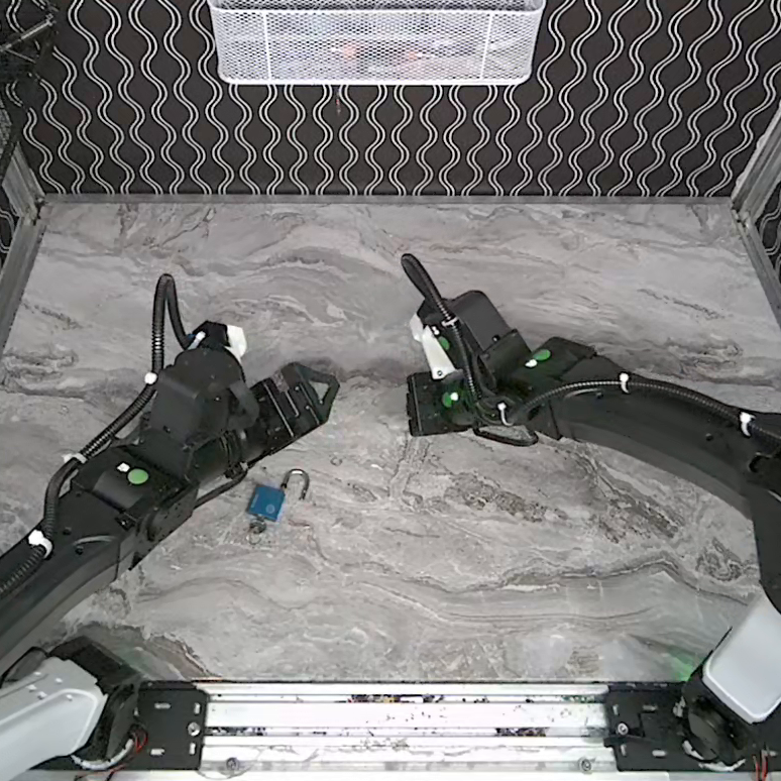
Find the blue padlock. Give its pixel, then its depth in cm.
(266, 503), 90.2 cm
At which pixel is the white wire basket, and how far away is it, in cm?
(472, 26), 95.8 cm
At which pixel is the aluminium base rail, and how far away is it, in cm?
(192, 733), 75.2 cm
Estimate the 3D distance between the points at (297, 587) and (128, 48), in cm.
74.5
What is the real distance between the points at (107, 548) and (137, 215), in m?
0.74
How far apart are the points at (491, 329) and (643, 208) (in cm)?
63.7
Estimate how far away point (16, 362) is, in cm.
103.3
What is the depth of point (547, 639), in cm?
81.7
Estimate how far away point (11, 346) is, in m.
1.05
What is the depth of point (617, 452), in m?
0.59
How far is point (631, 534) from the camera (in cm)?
88.8
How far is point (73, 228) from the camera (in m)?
1.19
